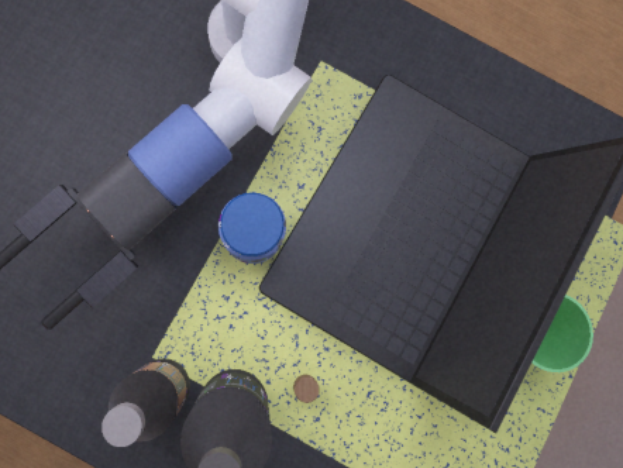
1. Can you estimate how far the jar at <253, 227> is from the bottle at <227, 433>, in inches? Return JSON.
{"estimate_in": 8.3}
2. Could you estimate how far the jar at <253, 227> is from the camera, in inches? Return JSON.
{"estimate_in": 26.3}
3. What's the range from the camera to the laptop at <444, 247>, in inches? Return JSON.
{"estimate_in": 31.0}
